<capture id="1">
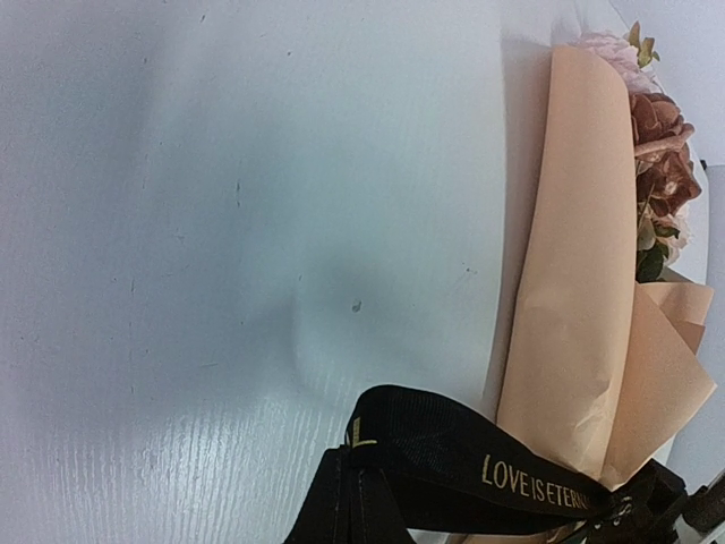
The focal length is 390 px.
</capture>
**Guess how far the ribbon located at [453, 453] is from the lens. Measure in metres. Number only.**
0.098

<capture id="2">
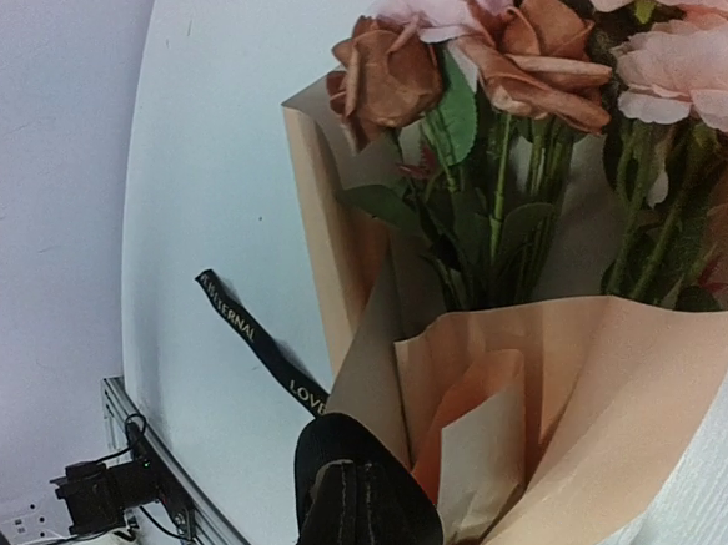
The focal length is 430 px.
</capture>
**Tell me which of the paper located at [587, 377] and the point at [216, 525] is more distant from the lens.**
point at [216, 525]

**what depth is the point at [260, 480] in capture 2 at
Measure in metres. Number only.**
0.347

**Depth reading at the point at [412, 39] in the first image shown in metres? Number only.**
0.156

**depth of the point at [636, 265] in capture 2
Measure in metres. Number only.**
0.134

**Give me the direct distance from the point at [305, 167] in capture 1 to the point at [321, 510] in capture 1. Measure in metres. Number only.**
0.109

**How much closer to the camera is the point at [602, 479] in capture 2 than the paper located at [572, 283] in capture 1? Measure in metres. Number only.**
0.066

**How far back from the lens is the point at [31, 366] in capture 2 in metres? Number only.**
0.495

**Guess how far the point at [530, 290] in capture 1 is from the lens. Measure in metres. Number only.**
0.181

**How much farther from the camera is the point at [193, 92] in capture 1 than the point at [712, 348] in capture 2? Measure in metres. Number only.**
0.045

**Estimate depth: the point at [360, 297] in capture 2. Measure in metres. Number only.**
0.173

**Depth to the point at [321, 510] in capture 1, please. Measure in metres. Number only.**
0.063

